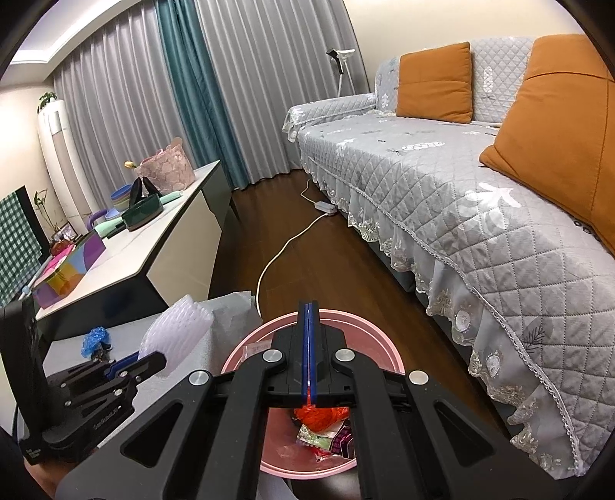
Q: Tell me which of the pink bin at pixel (369, 339) and the spot at (356, 61) sits nearer to the lens. Not visible? Then just say 'n/a'.
A: The pink bin at pixel (369, 339)
Q: grey quilted sofa visible? True or false?
A: True
